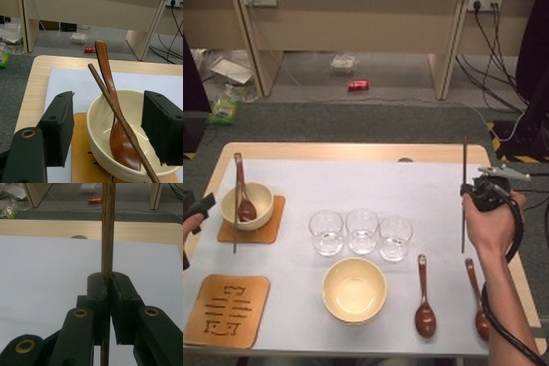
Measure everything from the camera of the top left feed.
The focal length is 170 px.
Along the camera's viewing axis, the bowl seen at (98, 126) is 0.227 meters out.
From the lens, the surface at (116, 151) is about 0.202 meters away.
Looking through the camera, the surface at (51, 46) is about 1.834 meters away.
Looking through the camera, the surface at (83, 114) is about 0.278 meters away.
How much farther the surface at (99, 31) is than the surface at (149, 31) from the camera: 0.715 meters.
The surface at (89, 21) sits 1.531 meters from the camera.
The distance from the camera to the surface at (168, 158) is 0.076 meters.
